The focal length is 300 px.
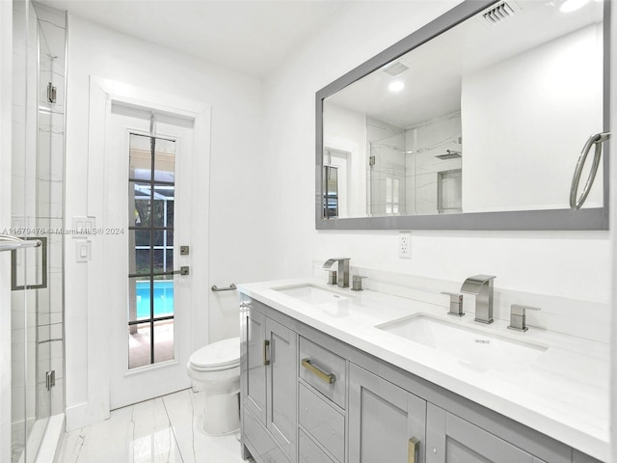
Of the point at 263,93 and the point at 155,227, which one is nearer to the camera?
the point at 155,227

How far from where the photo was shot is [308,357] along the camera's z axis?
1.10m

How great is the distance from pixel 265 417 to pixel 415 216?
1171 mm

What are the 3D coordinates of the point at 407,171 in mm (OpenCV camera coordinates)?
(478, -292, 1430)

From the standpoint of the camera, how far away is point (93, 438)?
1.76 m

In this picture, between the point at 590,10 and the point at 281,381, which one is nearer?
the point at 590,10

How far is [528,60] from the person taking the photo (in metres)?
1.02

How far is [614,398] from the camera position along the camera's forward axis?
29cm

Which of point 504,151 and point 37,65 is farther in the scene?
point 37,65

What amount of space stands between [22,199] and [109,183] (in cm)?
78

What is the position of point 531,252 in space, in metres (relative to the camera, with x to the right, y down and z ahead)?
(0.76, 0.07, 1.01)

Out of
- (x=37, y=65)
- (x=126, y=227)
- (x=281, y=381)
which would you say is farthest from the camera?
(x=126, y=227)

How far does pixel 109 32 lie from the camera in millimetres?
1984

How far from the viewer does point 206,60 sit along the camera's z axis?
2.35 m

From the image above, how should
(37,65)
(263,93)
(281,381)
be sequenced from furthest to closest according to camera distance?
(263,93), (37,65), (281,381)

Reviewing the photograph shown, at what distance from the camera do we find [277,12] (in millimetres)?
1828

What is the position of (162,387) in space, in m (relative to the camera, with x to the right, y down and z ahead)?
(-1.09, 1.16, 2.21)

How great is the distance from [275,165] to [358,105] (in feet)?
3.08

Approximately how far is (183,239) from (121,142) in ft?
2.64

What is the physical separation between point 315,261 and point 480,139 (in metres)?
1.19

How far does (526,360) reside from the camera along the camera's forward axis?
0.82 m

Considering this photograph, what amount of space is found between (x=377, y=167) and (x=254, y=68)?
1556mm

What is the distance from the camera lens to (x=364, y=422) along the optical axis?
2.80 feet
